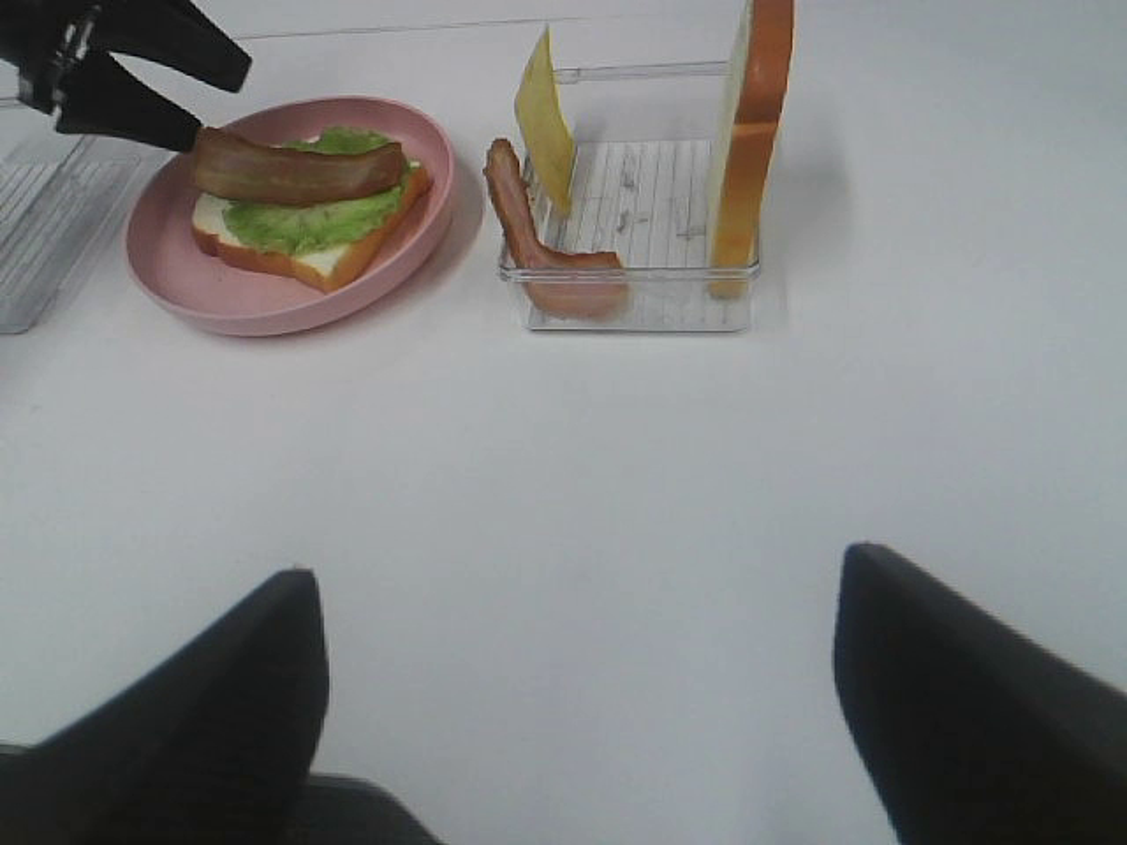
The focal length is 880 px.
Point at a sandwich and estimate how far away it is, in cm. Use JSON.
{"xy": [303, 210], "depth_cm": 53.2}
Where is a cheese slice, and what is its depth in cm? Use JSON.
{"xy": [546, 132], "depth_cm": 52.6}
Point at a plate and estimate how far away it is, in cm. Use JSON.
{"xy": [224, 300], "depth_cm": 52.3}
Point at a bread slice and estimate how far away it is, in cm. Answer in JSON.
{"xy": [330, 268], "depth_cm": 50.2}
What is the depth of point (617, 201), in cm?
54.8
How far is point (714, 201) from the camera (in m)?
0.46
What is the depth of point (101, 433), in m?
0.47
